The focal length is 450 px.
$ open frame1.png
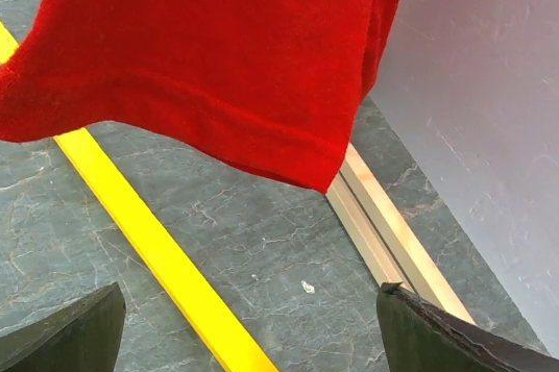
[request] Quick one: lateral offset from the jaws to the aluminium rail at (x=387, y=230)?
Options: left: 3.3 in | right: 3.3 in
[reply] right: 3.3 in
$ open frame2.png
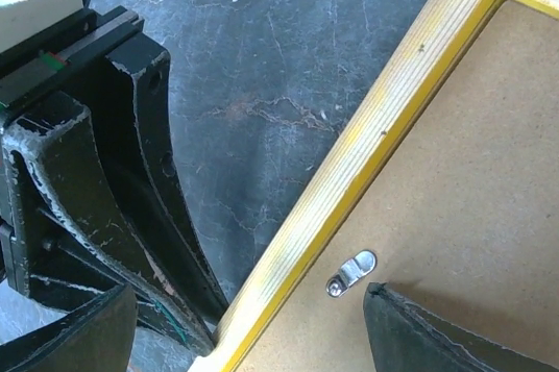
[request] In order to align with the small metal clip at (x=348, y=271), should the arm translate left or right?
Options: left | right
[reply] right
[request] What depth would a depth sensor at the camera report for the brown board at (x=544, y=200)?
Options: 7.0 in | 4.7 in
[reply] 4.7 in
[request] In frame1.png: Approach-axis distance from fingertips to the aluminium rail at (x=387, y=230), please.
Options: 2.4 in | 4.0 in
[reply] 4.0 in
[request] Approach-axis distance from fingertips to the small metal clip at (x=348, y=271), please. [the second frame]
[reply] 0.5 in
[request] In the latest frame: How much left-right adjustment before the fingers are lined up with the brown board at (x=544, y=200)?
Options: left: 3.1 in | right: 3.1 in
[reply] right: 3.1 in
